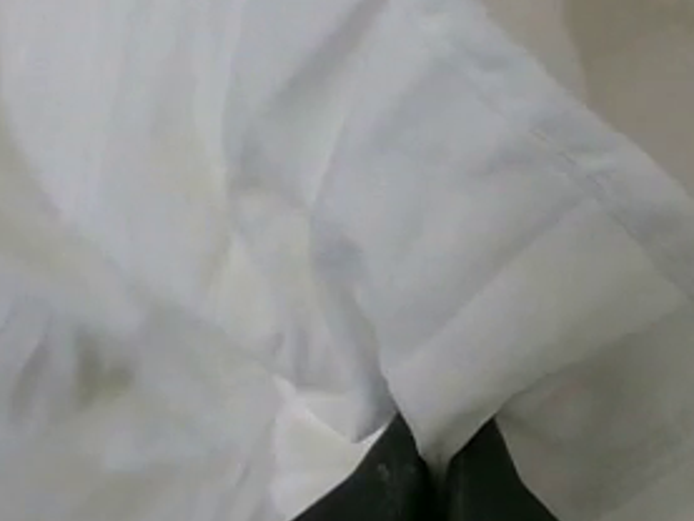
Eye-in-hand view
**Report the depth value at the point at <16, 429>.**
36.1 cm

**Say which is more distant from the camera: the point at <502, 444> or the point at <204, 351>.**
the point at <204, 351>

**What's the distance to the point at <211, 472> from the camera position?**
31.6 cm

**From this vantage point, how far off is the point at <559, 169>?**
14.4 cm

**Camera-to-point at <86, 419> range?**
34.5 cm

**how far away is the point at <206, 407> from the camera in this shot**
31.4 cm

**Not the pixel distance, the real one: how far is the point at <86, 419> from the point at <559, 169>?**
24.3 cm

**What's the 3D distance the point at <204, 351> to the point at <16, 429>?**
9.6 cm

